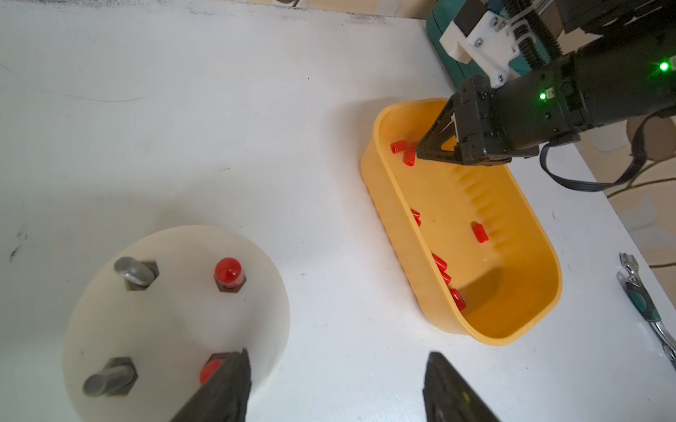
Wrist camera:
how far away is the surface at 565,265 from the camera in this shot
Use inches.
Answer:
15.5 inches
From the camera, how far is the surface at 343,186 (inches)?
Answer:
12.5 inches
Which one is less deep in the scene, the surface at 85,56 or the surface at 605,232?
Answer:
the surface at 85,56
